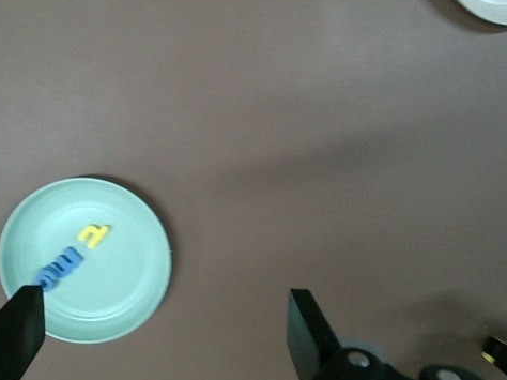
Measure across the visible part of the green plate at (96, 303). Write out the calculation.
Actual span ≈ 20.1 cm
Opposite edges: (23, 199), (148, 317)
Span in the image = √((148 − 23)² + (317 − 199)²) = 172 px
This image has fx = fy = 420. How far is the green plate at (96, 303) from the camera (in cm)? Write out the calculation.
Depth = focal length × actual span / span in the image = 420 × 20.1 / 172 = 49.1 cm
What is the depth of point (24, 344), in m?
0.13
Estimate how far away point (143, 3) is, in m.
0.49
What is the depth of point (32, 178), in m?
0.50
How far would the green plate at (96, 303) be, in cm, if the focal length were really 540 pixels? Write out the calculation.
Depth = focal length × actual span / span in the image = 540 × 20.1 / 172 = 63.1 cm
